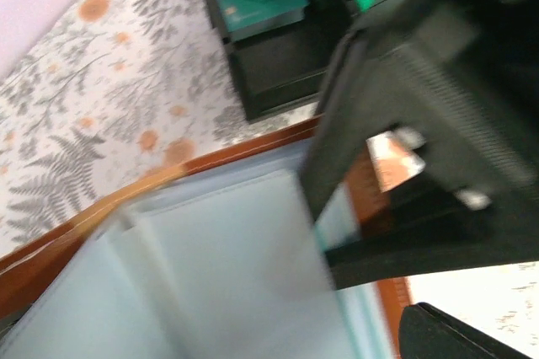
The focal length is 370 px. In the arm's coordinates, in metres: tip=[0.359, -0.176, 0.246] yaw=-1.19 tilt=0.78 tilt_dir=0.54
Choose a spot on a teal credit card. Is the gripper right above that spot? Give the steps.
Teal credit card: pixel (258, 10)
Spot straight below the gripper: (242, 321)
Gap right in the image ≈ -0.002 m
Gap up in the image ≈ 0.315 m
Image right, in the arm's axes = (cos(yaw), sin(yaw)) = (cos(-1.19), sin(-1.19)) = (0.372, -0.928)
Image up, in the arm's axes = (-sin(yaw), cos(yaw)) = (0.928, 0.372)
Move = gap right × image right + gap up × image up = -0.002 × (0.372, -0.928) + 0.315 × (0.928, 0.372) = (0.292, 0.119) m
Goal = tip + move = (0.359, -0.176) + (0.292, 0.119) = (0.651, -0.057) m
Distance to move = √(0.292² + 0.119²) = 0.315 m
Lined up (within 0.02 m)? 0.315 ≥ 0.02, so no
